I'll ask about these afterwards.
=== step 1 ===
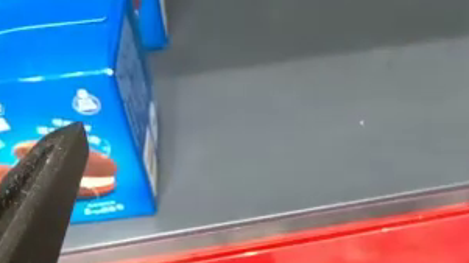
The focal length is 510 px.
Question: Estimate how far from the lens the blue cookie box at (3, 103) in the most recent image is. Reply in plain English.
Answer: The blue cookie box at (3, 103) in the most recent image has a depth from the camera of 19.9 centimetres.

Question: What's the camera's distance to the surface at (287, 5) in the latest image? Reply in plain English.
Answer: The range from the camera to the surface at (287, 5) in the latest image is 37.7 centimetres.

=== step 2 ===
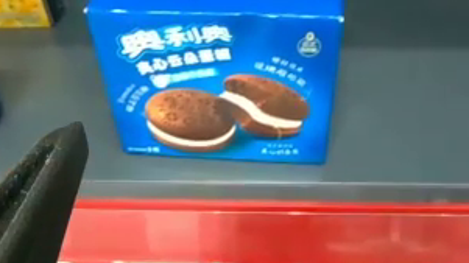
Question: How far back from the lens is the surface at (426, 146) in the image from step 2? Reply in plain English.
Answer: Looking through the camera, the surface at (426, 146) in the image from step 2 is about 27.6 centimetres away.

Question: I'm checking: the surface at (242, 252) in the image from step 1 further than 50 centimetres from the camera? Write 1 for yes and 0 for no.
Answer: 0

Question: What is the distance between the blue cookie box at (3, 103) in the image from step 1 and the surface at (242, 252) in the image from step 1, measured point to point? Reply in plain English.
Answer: The blue cookie box at (3, 103) in the image from step 1 and the surface at (242, 252) in the image from step 1 sit about 12.2 centimetres from each other.

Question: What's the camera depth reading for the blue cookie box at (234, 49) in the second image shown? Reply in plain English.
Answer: Along the camera's viewing axis, the blue cookie box at (234, 49) in the second image shown is 22.8 centimetres out.

